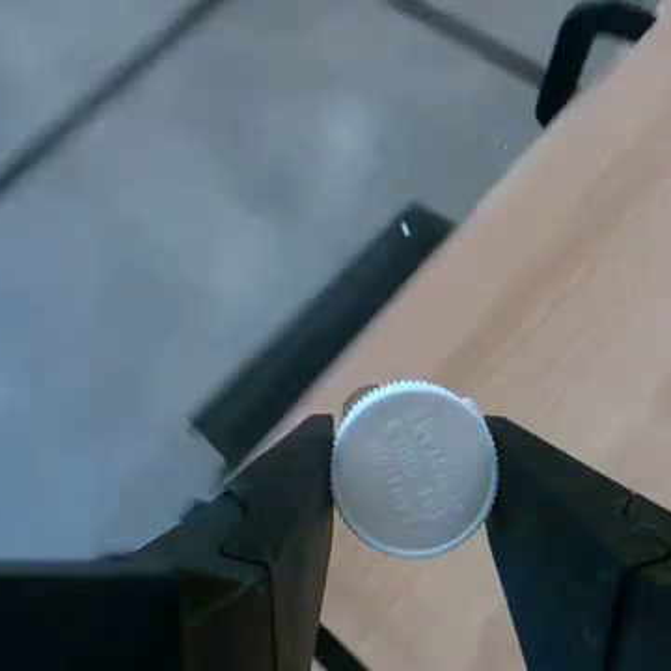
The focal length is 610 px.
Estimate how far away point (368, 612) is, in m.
0.252
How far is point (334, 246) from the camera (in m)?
1.404
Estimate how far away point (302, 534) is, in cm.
6.8
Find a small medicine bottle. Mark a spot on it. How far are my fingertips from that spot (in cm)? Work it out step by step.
Where the fingertips would meet: pixel (417, 446), depth ≈ 11.0 cm
Small medicine bottle: pixel (412, 465), depth ≈ 9.2 cm
Forward = object depth − fingertip depth = 9.2 − 11.0 = -1.8 cm
Right of the fingertips ≈ -0.2 cm
Down from the fingertips ≈ 0.0 cm
Distance = √(forward² + right² + down²) = √((-1.8)² + (-0.2)² + 0.0²) = 1.8 cm
